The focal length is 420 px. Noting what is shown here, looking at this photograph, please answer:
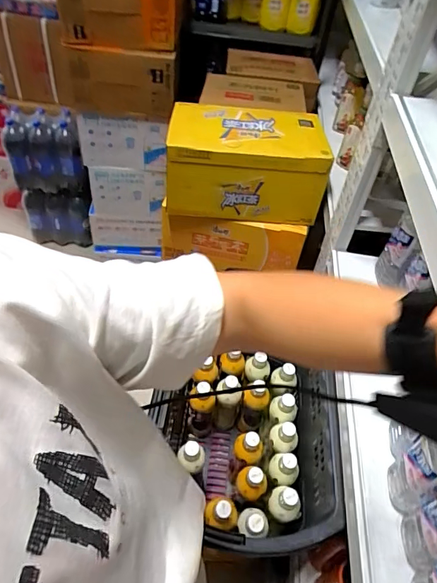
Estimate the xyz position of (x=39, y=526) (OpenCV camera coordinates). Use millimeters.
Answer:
(-87, 114, 215)

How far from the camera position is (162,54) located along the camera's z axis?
124.3 cm

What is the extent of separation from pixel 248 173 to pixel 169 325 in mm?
781

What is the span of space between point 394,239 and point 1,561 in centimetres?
79.5

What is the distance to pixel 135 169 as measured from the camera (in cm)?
155.3

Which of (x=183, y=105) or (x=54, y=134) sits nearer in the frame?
(x=183, y=105)

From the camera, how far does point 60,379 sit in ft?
0.912

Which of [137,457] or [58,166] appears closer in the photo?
[137,457]

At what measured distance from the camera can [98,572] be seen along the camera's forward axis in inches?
9.77

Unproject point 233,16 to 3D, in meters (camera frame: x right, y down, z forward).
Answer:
(0.059, -1.086, 1.580)

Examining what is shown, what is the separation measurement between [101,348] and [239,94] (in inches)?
45.64

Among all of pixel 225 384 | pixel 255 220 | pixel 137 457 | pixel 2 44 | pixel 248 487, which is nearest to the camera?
pixel 137 457

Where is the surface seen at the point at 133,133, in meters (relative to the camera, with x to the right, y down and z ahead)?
(-0.295, -0.551, 1.424)

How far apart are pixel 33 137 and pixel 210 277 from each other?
1.700 metres

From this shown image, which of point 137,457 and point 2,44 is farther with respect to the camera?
point 2,44

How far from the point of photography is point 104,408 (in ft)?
1.037

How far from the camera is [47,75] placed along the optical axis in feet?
5.666

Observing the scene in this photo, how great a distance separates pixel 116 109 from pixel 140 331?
1.292 metres

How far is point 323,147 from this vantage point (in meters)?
1.031

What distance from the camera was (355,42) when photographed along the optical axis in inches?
58.27

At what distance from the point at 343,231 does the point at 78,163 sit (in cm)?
126.5

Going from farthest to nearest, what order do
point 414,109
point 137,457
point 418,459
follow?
point 414,109, point 418,459, point 137,457

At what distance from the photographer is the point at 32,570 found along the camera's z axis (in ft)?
0.668
